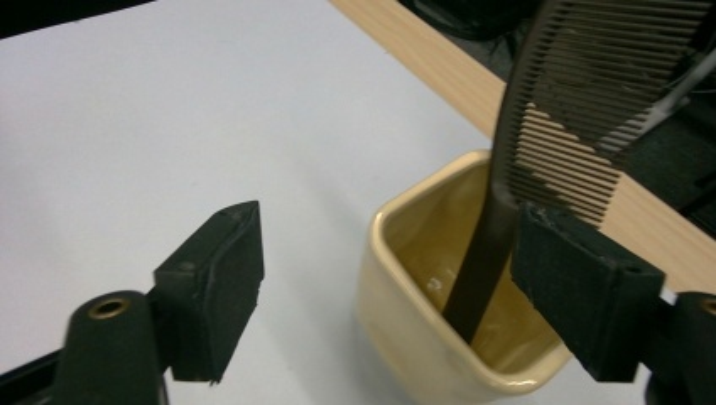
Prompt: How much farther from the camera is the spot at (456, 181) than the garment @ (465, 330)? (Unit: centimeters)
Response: Garment not visible

Prompt: Can you tell me which is farther away, the spot at (556, 59) or the spot at (298, 151)?
Response: The spot at (298, 151)

Prompt: distance from camera to the yellow cup @ (423, 321)? (Unit: centimeters)
Response: 13.0 cm

